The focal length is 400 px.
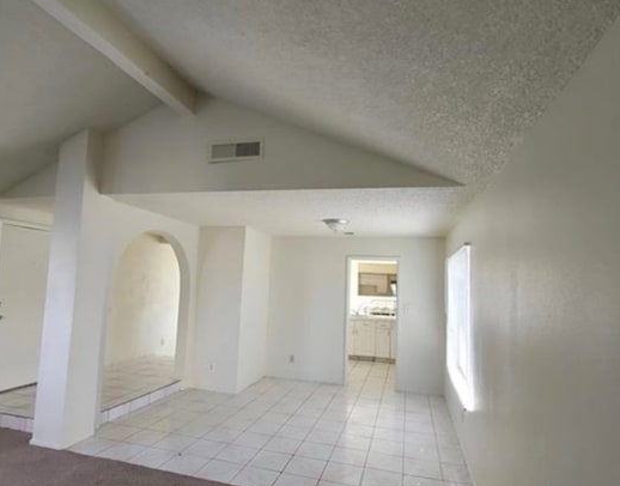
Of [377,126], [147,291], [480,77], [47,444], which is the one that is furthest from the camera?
[147,291]

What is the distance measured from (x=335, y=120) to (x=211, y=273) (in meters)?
3.56

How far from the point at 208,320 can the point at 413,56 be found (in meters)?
4.65

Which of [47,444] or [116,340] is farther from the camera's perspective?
[116,340]

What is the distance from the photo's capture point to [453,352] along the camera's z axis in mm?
4699

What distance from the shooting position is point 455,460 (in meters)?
3.56

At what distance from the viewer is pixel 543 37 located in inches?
48.0

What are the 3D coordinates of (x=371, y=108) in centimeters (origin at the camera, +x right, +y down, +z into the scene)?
(35, -76, 223)

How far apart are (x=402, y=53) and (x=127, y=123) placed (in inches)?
116

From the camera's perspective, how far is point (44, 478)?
2991 mm

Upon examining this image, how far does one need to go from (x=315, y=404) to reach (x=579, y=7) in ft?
15.7

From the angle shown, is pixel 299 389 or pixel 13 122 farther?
pixel 299 389

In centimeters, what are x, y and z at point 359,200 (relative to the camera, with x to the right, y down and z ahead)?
(42, -36, 339)

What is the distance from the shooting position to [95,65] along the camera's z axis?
9.52 feet

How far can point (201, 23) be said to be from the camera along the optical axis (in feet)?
6.59

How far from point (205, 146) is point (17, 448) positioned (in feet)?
9.84

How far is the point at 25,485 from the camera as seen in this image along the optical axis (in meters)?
2.89

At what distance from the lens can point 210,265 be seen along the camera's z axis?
5.60 meters

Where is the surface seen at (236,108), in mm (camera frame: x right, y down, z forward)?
(-622, -1138, 3331)

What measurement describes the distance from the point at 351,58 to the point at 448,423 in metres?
4.11

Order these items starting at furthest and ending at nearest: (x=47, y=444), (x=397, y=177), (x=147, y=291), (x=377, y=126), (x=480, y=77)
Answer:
(x=147, y=291) > (x=47, y=444) > (x=397, y=177) > (x=377, y=126) > (x=480, y=77)

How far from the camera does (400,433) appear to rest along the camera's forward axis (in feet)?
13.6

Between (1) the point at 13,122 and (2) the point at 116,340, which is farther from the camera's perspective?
(2) the point at 116,340
